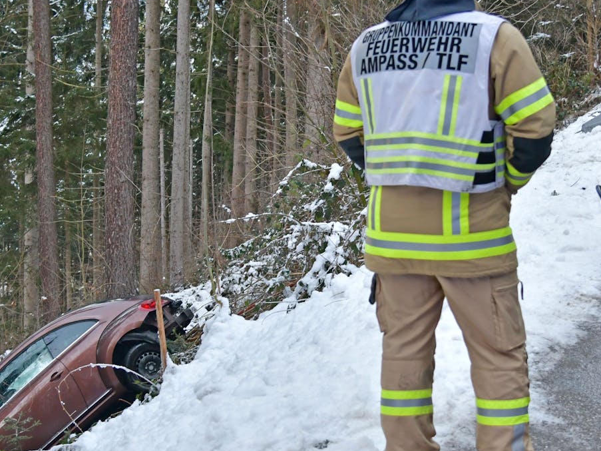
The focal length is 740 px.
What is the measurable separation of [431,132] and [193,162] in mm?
27764

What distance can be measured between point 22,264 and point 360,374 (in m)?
18.3

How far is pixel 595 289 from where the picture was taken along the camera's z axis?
18.1 feet

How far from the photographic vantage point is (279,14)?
468 inches

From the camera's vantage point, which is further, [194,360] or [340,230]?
[340,230]

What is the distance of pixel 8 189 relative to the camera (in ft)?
68.5

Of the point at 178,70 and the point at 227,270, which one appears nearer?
the point at 227,270

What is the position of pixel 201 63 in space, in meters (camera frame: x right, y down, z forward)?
(-3.03, -5.00, 23.48)

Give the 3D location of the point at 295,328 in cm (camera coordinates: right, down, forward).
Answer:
(-3, 70, 507)

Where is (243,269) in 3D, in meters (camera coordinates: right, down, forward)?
(-0.57, 0.44, 7.65)

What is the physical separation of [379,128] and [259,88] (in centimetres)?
1895

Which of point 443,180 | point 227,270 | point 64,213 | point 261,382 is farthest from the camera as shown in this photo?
point 64,213

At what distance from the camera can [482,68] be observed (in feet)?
8.61

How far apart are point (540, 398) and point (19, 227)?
21.0 metres

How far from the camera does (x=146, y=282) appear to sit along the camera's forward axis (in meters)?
14.7

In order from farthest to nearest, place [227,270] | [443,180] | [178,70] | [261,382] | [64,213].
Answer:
[64,213], [178,70], [227,270], [261,382], [443,180]

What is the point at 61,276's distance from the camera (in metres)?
26.3

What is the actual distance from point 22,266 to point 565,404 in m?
19.5

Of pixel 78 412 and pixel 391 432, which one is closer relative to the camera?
pixel 391 432

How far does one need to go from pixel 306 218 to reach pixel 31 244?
14.9 meters

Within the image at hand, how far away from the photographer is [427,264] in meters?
2.81

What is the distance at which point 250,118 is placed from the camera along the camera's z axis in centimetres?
1848

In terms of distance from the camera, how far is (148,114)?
16139mm
